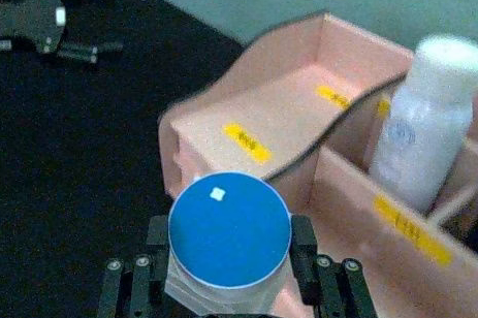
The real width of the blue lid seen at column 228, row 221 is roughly 0.045 m.
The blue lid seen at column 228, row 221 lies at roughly 0.153 m from the camera.
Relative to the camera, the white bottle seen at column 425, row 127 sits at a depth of 0.225 m.
